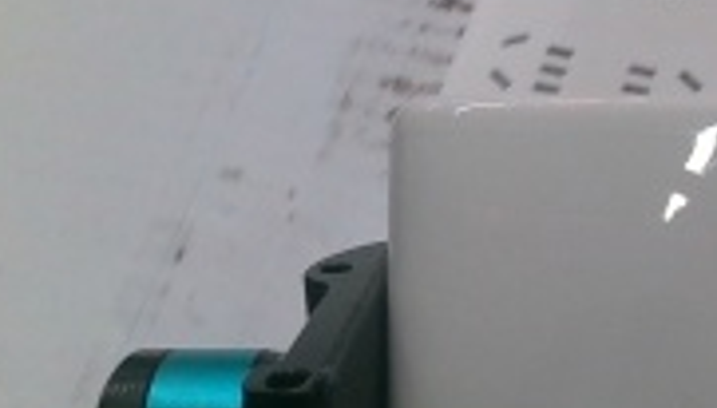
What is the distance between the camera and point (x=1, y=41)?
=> 36 centimetres.
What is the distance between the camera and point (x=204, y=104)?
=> 32 centimetres.
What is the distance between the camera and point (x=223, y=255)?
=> 29 centimetres.
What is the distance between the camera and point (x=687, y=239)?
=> 7 centimetres.
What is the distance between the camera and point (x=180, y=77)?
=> 33 centimetres.
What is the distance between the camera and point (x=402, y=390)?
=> 8 centimetres.
